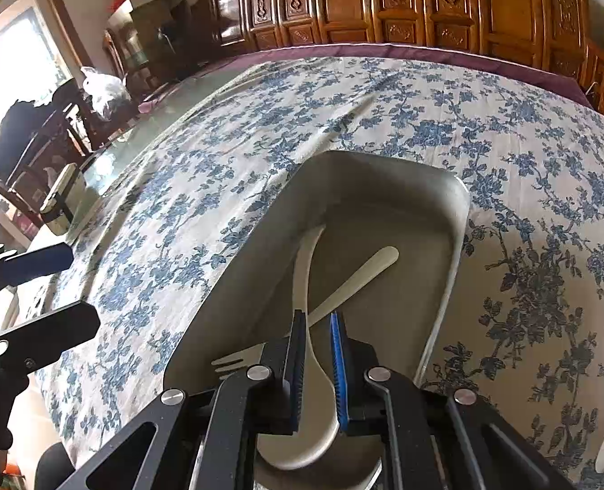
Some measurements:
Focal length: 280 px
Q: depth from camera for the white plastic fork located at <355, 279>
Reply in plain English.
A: Along the camera's viewing axis, the white plastic fork located at <355, 279> is 18.9 cm out.
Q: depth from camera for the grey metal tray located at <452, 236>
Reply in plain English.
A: Along the camera's viewing axis, the grey metal tray located at <452, 236> is 19.0 cm out.
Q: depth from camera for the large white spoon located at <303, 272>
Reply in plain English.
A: Along the camera's viewing axis, the large white spoon located at <303, 272> is 20.0 cm out.
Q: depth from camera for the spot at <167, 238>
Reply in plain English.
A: Along the camera's viewing axis, the spot at <167, 238> is 28.0 cm out.
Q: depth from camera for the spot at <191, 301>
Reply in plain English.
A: Along the camera's viewing axis, the spot at <191, 301> is 22.2 cm out.
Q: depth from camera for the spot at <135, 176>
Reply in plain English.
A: Along the camera's viewing axis, the spot at <135, 176> is 39.7 cm out.
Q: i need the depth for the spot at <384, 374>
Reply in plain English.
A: Along the camera's viewing axis, the spot at <384, 374> is 7.7 cm out.
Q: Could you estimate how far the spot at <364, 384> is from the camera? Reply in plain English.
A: The scene depth at the spot at <364, 384> is 7.5 cm.
